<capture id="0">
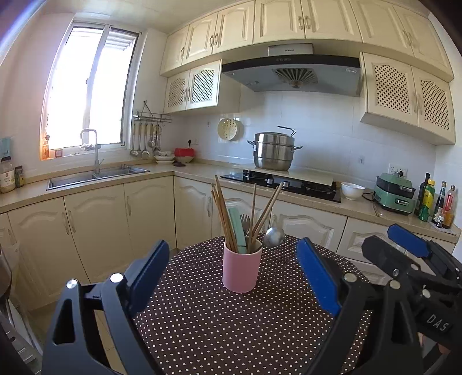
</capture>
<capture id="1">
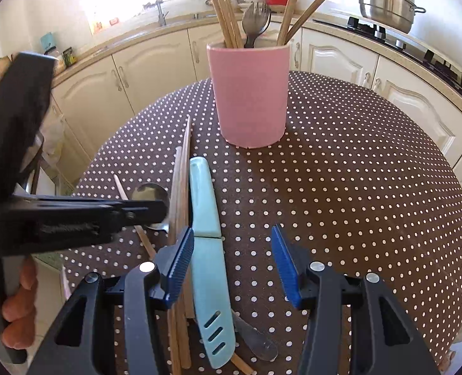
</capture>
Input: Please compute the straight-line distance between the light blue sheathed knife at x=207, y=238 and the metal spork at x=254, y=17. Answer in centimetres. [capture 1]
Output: about 23.2 centimeters
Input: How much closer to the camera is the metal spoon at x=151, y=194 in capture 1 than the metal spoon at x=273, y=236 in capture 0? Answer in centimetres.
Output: 15.4 centimeters
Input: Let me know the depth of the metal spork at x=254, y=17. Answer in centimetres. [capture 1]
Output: about 15.3 centimeters
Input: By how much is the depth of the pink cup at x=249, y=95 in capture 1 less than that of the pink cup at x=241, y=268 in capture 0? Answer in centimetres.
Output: 17.4 centimeters
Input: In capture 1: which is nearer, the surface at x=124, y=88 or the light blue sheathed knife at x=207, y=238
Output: the light blue sheathed knife at x=207, y=238
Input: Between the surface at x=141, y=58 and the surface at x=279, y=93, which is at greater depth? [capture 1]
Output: the surface at x=141, y=58
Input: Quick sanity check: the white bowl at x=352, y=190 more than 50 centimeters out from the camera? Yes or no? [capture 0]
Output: yes
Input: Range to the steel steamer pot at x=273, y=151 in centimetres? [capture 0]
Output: about 109.7 centimeters
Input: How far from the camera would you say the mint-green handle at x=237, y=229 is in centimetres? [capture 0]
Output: about 38.8 centimeters
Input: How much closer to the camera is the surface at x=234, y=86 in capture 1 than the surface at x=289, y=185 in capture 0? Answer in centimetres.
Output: 82.7 centimeters
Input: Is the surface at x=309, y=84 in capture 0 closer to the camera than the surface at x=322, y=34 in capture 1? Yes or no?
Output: no
